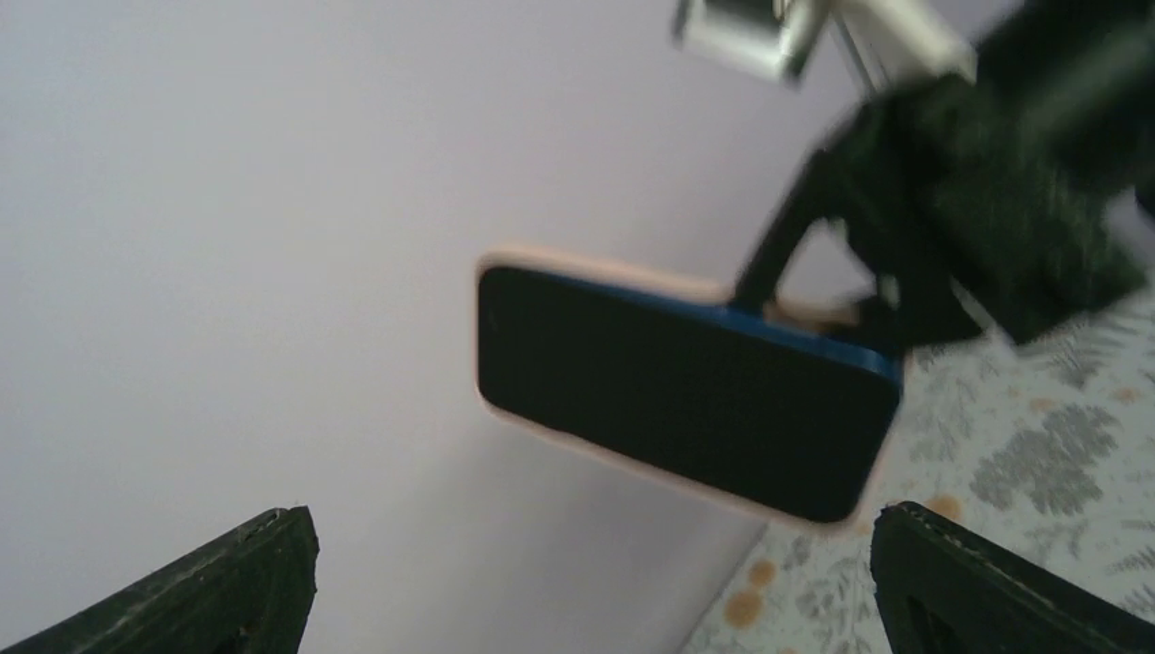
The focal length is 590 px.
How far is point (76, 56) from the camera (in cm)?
33.8
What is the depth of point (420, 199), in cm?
43.7
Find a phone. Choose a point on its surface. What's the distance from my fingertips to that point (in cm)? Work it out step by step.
Where the fingertips would meet: pixel (591, 538), depth ≈ 9.5 cm
Phone: pixel (740, 405), depth ≈ 19.0 cm
Forward = object depth - fingertip depth = 19.0 - 9.5 = 9.5 cm
Right of the fingertips ≈ 5.0 cm
Down from the fingertips ≈ -0.9 cm
Distance = √(forward² + right² + down²) = √(9.5² + 5.0² + (-0.9)²) = 10.8 cm
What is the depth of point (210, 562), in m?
0.072
